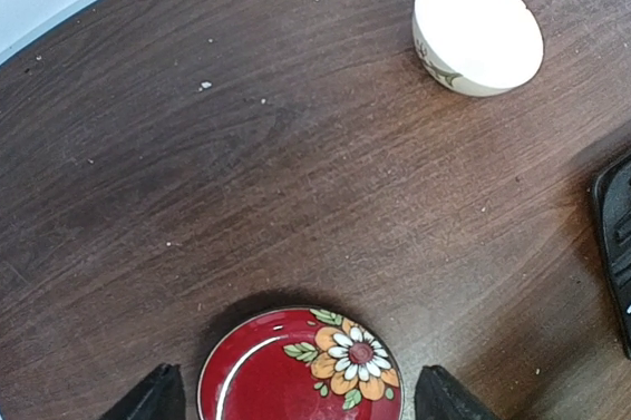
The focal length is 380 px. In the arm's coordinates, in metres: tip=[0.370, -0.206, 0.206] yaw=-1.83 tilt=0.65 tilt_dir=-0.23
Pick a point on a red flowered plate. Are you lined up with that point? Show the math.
Red flowered plate: pixel (300, 378)
Going straight down, the gripper lands at: (305, 318)
Gap right in the picture ~ -0.004 m
Gap up in the picture ~ -0.049 m
Picture right, in the arm's axes = (cos(yaw), sin(yaw)) = (cos(-1.83), sin(-1.83)) = (-0.256, -0.967)
Picture up, in the arm's axes = (-sin(yaw), cos(yaw)) = (0.967, -0.256)
Move = gap right * picture right + gap up * picture up = -0.004 * (-0.256, -0.967) + (-0.049) * (0.967, -0.256) = (-0.046, 0.016) m
Goal = tip + move = (0.370, -0.206) + (-0.046, 0.016) = (0.324, -0.190) m
Length of the move = sqrt((-0.046)**2 + 0.016**2) = 0.049 m
Lined up (within 0.02 m)? 0.049 >= 0.02, so no
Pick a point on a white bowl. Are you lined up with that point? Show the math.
White bowl: pixel (476, 32)
Going straight down, the gripper lands at: (305, 318)
Gap right in the picture ~ 0.138 m
Gap up in the picture ~ 0.213 m
Picture right, in the arm's axes = (cos(yaw), sin(yaw)) = (cos(-1.83), sin(-1.83)) = (-0.256, -0.967)
Picture up, in the arm's axes = (-sin(yaw), cos(yaw)) = (0.967, -0.256)
Move = gap right * picture right + gap up * picture up = 0.138 * (-0.256, -0.967) + 0.213 * (0.967, -0.256) = (0.171, -0.188) m
Goal = tip + move = (0.370, -0.206) + (0.171, -0.188) = (0.541, -0.394) m
Length of the move = sqrt(0.171**2 + (-0.188)**2) = 0.254 m
Lined up (within 0.02 m)? 0.254 >= 0.02, so no
